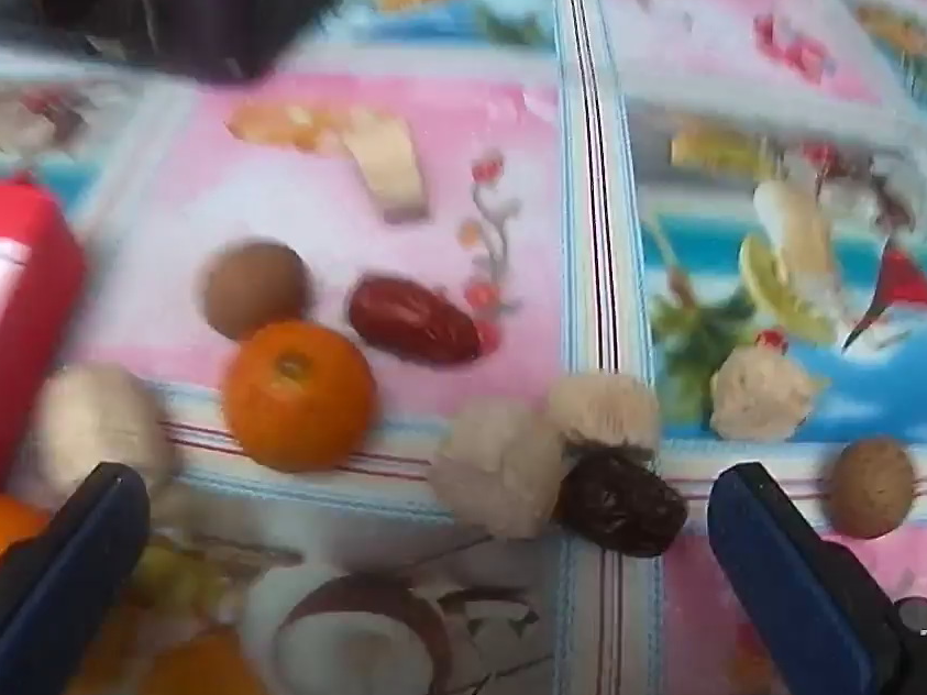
Depth to the beige chunk at (500, 465), please. Give it in cm. Roughly is fine. Just the number.
=> 12
The beige chunk at (500, 465) less wide than 1 cm?
=> No
